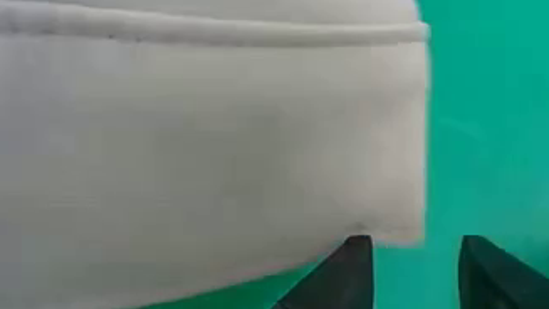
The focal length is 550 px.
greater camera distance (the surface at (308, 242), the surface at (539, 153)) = the surface at (539, 153)
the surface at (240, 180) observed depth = 12.3 centimetres
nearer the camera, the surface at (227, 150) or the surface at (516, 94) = the surface at (227, 150)
